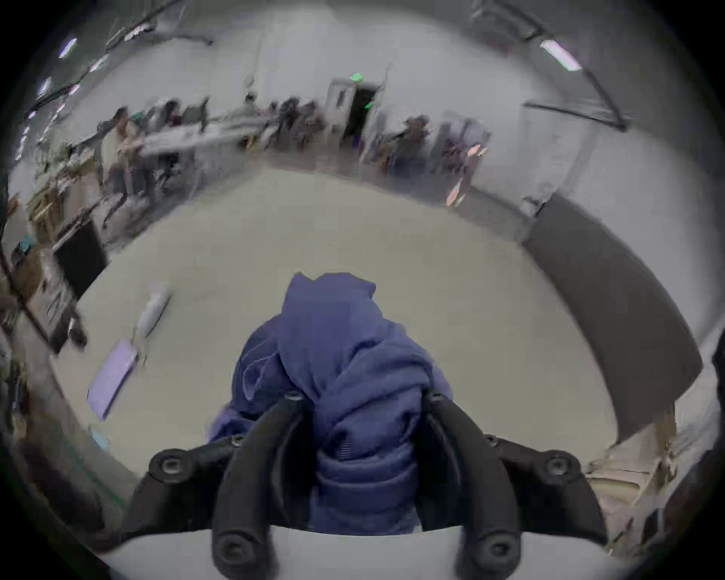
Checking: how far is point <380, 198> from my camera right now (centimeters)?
116.1 centimeters
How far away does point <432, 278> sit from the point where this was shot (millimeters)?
687 millimeters
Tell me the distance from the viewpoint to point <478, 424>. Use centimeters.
35.5 centimeters
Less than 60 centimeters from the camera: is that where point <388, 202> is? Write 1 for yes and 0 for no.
0
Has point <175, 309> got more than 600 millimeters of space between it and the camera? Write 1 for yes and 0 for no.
0
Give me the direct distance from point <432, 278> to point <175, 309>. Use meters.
0.733 meters
